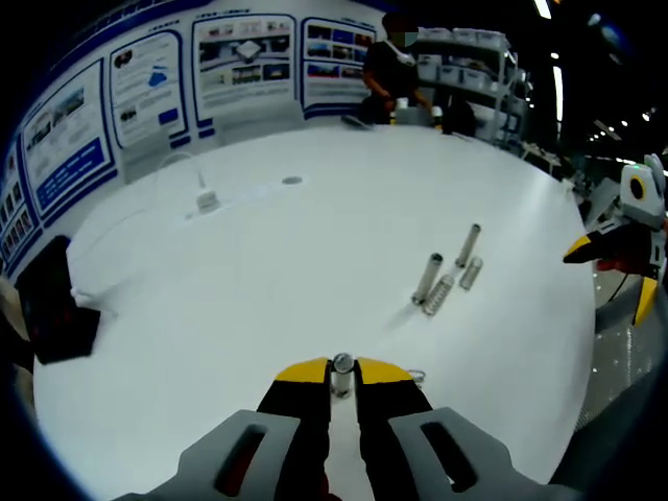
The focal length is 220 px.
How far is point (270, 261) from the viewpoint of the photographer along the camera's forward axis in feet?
0.802

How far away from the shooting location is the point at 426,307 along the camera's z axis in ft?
0.647

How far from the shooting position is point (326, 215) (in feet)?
1.042

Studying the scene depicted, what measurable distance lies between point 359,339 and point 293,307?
67mm

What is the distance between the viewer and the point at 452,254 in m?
0.259

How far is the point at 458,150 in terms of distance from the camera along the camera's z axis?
0.770 metres

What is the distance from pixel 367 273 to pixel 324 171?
1.008ft

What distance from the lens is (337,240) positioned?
0.904ft

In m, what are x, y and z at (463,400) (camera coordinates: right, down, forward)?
(0.100, 0.115, 0.127)

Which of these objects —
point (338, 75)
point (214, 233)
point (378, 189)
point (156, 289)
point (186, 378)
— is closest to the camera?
point (186, 378)

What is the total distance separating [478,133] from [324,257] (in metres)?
2.343

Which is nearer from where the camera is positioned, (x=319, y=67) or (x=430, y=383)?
(x=430, y=383)

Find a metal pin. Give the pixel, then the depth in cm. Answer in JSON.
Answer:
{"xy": [342, 364], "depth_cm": 10.8}

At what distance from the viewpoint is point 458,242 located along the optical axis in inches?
10.95

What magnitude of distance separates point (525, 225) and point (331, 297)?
1.386 ft

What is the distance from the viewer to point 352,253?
257mm

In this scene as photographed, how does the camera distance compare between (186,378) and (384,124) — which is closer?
(186,378)

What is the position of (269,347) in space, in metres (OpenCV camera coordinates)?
(-0.056, 0.076, 0.167)
